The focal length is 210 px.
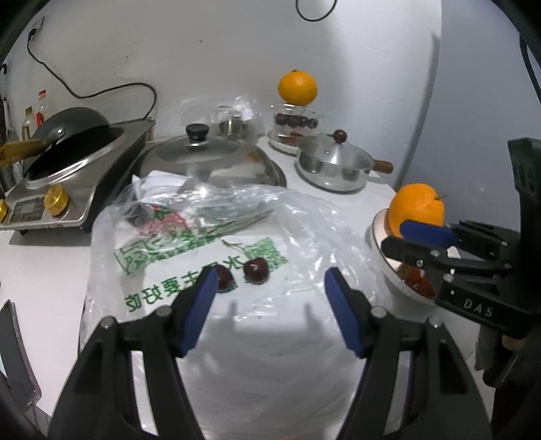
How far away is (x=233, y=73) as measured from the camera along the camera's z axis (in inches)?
18.61

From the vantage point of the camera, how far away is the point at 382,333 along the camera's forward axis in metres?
0.061

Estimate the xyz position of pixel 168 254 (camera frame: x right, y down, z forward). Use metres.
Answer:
(-0.126, 0.044, 0.233)

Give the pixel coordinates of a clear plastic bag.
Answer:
(298, 223)

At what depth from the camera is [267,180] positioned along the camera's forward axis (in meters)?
0.363

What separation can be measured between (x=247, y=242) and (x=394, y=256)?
179mm

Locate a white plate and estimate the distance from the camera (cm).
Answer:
[388,270], 21.2 cm

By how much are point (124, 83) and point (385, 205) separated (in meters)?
0.764

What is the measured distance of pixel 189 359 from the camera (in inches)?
5.70

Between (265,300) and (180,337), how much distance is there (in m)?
0.149

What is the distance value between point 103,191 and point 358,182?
452 millimetres

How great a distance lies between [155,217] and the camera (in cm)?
21.9

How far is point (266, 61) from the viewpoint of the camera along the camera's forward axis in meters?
0.466

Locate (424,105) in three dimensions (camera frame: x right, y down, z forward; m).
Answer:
(0.653, -0.481, 0.594)

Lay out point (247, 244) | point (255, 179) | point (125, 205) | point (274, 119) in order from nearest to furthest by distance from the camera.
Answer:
point (125, 205), point (247, 244), point (255, 179), point (274, 119)

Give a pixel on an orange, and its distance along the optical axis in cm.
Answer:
(416, 210), 23.2 cm

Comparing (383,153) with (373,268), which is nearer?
(373,268)

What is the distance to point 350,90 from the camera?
55.1 cm

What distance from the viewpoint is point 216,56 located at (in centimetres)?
42.8
